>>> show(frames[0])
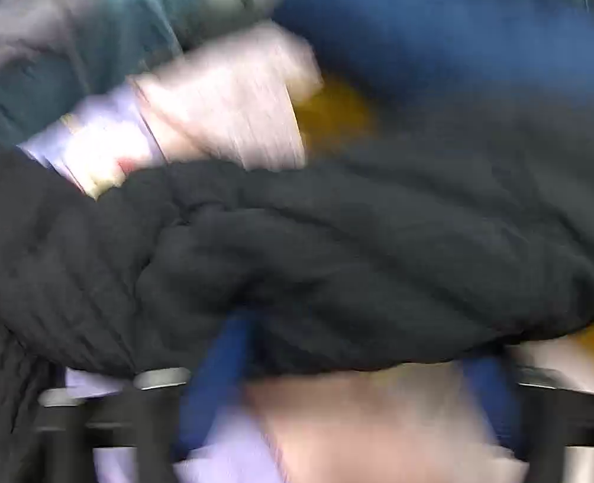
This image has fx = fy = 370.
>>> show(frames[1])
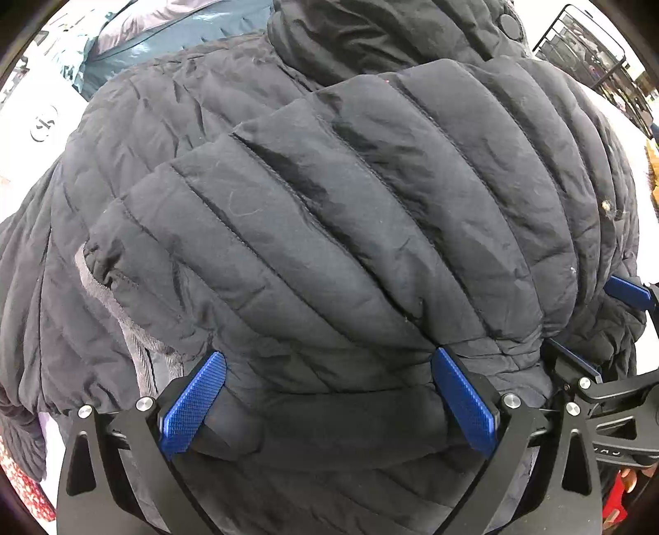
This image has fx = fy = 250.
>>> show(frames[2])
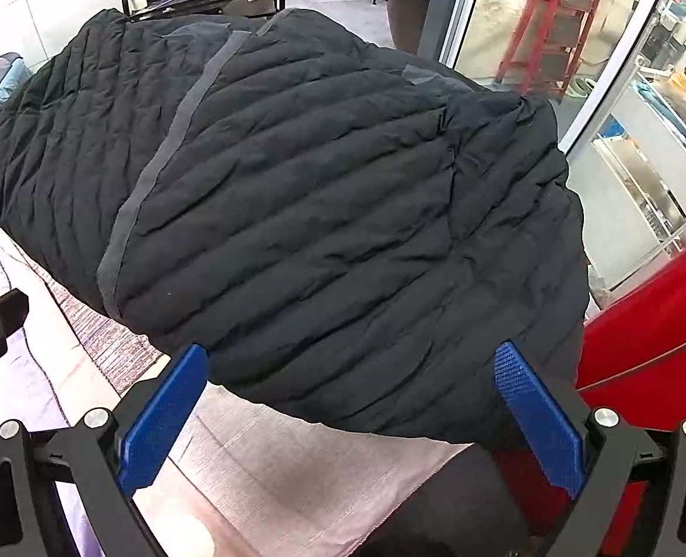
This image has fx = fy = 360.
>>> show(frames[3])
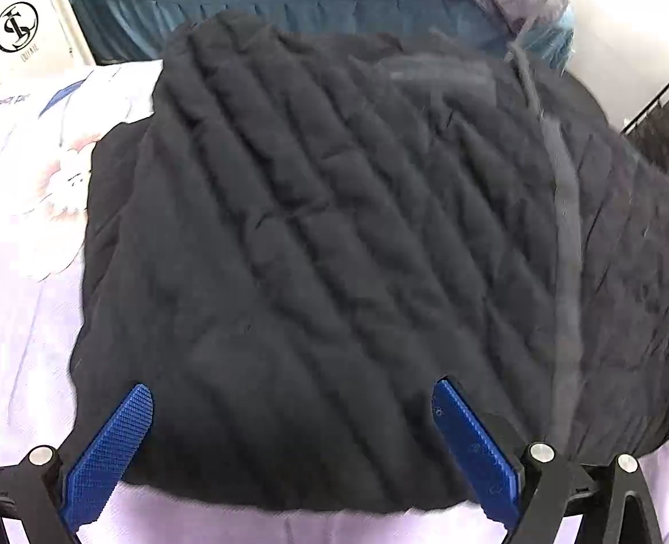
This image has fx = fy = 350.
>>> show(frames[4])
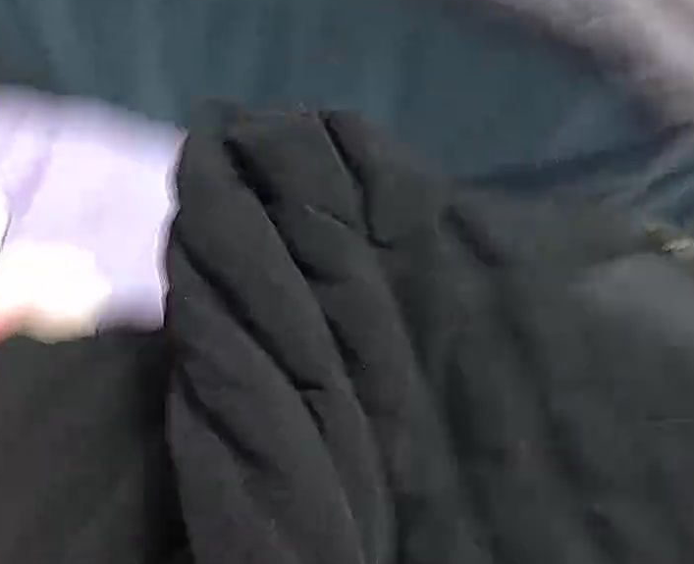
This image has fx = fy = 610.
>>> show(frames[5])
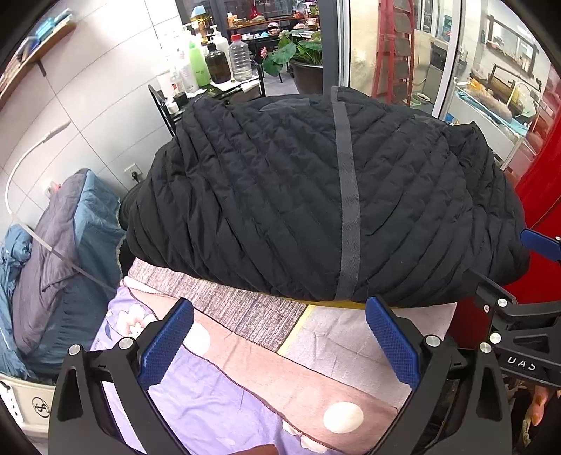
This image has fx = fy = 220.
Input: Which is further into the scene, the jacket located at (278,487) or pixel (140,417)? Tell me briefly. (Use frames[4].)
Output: That's pixel (140,417).
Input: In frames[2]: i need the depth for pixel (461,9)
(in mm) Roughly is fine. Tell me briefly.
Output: Maybe 1096 millimeters.
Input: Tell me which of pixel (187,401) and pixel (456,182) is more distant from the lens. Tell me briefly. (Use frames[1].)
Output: Probably pixel (456,182).
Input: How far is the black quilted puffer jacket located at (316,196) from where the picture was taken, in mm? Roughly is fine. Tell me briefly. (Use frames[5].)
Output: Approximately 175 millimeters.
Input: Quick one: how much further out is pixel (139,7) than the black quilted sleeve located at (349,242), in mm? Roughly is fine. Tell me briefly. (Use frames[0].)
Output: Roughly 504 millimeters.
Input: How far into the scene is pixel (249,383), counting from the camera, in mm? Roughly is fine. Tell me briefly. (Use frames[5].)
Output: 305 millimeters or so.
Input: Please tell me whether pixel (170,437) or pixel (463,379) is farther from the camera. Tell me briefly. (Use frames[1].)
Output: That would be pixel (463,379).
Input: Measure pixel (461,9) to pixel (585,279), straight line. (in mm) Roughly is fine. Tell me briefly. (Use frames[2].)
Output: roughly 1478 millimeters
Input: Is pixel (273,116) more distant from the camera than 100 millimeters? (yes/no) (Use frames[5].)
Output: yes
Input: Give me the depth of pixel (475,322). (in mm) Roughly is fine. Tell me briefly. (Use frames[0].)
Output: Close to 76 millimeters.
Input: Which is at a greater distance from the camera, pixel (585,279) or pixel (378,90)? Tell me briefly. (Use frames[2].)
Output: I think pixel (378,90).
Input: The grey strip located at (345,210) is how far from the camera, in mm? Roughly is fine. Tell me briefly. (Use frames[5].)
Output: Depth: 167 millimeters.
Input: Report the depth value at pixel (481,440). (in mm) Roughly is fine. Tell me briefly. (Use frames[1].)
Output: Close to 58 millimeters.
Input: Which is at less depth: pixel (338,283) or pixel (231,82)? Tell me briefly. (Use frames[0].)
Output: Closer: pixel (338,283)
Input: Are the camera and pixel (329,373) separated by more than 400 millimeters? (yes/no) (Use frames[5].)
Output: no
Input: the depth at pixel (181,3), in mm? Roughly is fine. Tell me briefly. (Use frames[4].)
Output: About 763 millimeters from the camera.
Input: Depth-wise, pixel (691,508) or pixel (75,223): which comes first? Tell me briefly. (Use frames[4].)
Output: Pixel (691,508) is closest.
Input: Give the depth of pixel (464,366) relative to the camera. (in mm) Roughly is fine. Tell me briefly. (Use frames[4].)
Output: Around 193 millimeters.
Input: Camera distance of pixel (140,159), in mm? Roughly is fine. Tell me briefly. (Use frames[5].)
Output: Around 1052 millimeters.
